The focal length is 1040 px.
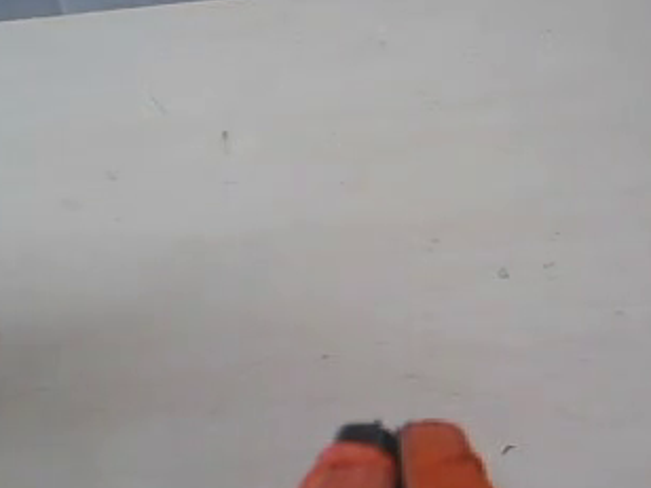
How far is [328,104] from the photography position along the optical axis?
21.35 inches

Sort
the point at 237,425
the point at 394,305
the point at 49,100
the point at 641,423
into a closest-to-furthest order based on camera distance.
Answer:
1. the point at 641,423
2. the point at 237,425
3. the point at 394,305
4. the point at 49,100

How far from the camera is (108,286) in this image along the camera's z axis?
1.453 feet

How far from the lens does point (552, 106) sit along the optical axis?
51.0 cm

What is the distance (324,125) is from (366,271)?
123mm

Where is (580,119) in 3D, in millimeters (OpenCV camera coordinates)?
(124, -61, 497)

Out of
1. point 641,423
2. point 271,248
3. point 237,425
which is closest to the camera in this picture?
point 641,423

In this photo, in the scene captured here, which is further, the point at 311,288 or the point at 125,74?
the point at 125,74

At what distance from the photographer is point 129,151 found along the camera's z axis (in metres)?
0.532

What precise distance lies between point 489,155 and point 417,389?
154 millimetres

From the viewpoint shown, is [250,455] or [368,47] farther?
[368,47]

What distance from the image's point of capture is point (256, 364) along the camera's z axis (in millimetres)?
391

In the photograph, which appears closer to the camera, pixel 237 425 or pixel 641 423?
pixel 641 423

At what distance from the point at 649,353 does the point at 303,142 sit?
0.215 meters

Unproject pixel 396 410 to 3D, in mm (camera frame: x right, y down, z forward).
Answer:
(25, 58, 362)

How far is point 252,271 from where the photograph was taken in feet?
1.432

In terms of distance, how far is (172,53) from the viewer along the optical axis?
2.020 ft

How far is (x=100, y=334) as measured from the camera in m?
0.419

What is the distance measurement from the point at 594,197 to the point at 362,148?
0.118 m

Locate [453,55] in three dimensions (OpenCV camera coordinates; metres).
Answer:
(0.070, -0.103, 0.567)

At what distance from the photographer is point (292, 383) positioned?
381mm

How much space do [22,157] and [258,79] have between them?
0.427ft

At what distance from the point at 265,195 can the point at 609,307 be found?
0.171 metres
